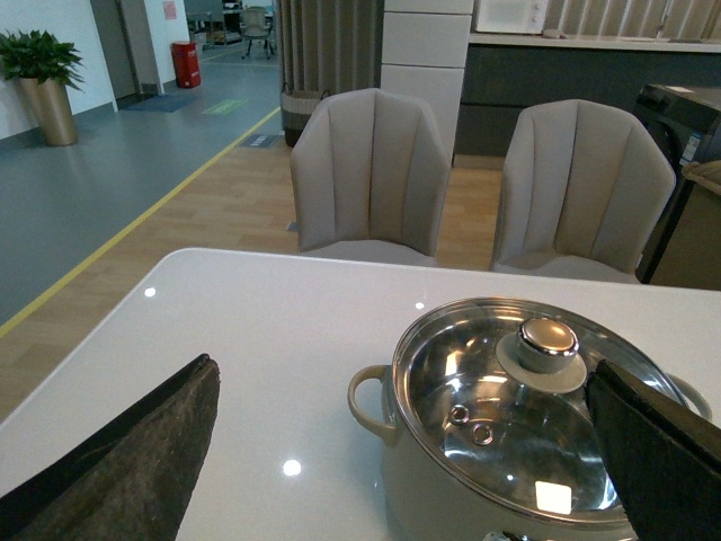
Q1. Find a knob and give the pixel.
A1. (549,344)

